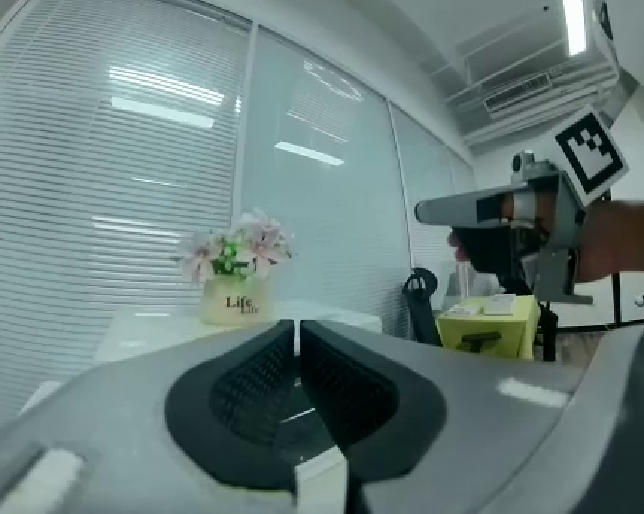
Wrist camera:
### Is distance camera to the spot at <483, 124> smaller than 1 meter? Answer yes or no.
No

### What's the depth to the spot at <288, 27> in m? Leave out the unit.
0.863

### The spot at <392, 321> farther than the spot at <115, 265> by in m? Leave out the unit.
0.767

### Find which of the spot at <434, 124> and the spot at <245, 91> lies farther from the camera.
spot at <434, 124>

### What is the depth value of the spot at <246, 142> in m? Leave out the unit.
0.731

